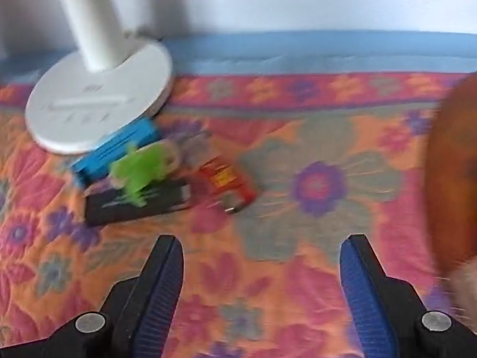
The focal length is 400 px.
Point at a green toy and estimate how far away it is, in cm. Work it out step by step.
Position in the image: (147, 164)
Edges: (128, 151), (161, 181)
Span in the image = sqrt((161 - 128)^2 + (181 - 151)^2) = 45 px
True span: about 3.2 cm
Distance from the camera = focal length * true span / span in the image = 400 * 3.2 / 45 = 28.4 cm
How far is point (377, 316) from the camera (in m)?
0.081
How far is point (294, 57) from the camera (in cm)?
36.4
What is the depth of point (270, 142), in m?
0.310
